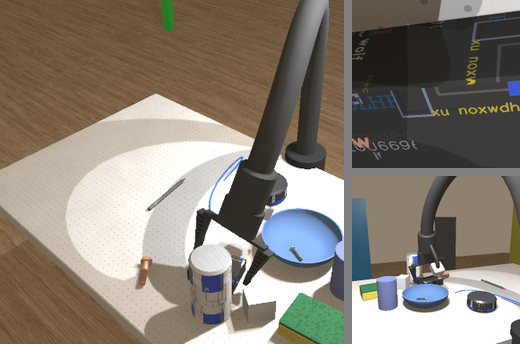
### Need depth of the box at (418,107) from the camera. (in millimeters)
86 millimeters

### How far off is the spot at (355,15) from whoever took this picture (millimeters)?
103 millimeters

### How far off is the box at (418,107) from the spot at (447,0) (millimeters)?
30 millimeters

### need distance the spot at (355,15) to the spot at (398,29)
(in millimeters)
14 millimeters

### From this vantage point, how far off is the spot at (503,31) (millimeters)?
87 millimeters

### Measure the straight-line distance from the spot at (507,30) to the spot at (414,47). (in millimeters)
24 millimeters

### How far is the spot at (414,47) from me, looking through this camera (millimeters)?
92 millimeters

